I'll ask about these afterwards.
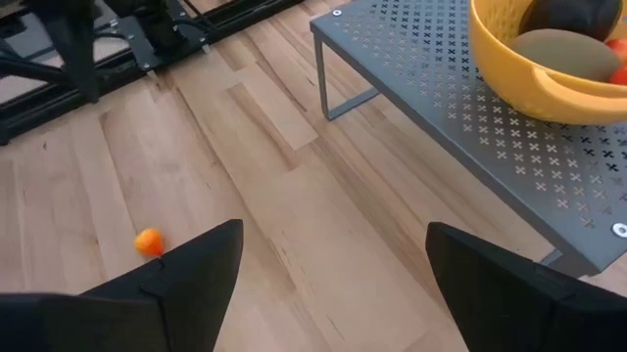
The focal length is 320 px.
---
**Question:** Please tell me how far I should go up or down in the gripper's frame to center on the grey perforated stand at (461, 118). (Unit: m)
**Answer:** Up: 0.013 m.

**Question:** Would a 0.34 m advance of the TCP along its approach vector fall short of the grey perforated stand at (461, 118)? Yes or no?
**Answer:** No.

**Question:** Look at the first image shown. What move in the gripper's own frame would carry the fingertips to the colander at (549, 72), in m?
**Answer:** Right: 0.114 m, up: 0.050 m and forward: 0.077 m.

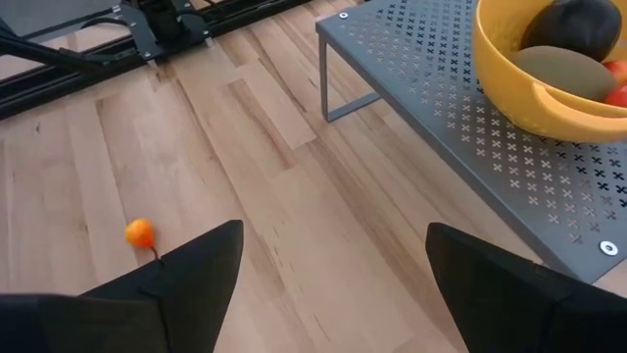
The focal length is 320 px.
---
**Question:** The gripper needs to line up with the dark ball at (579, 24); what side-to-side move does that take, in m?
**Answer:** Right: 0.176 m.

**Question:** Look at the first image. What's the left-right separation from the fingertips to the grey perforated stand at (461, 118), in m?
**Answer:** Right: 0.107 m.

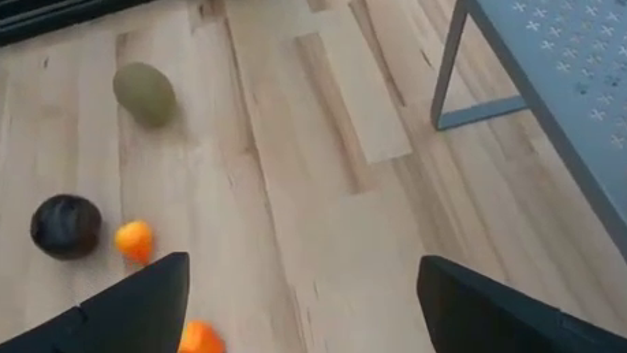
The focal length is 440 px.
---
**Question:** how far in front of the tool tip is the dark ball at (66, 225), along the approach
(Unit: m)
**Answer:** 0.240 m.

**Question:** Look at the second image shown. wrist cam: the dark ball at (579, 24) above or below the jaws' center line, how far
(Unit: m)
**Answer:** Up: 0.080 m.

